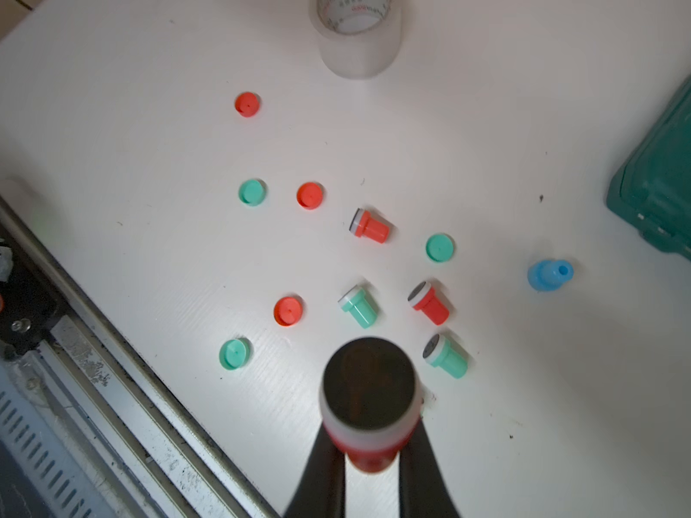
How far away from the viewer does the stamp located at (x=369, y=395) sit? ~0.068 metres
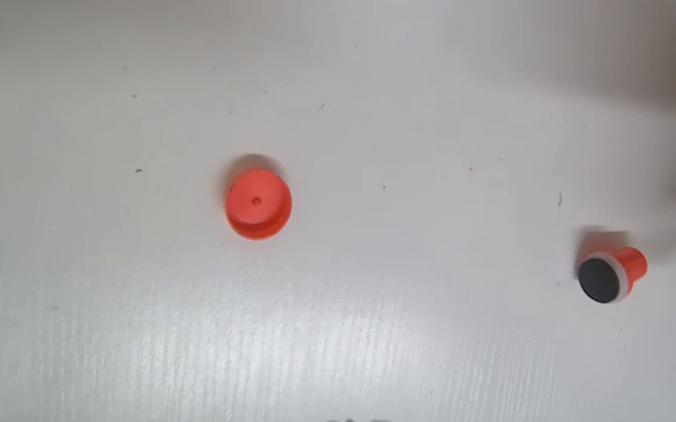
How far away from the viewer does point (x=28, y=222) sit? ~0.185 metres
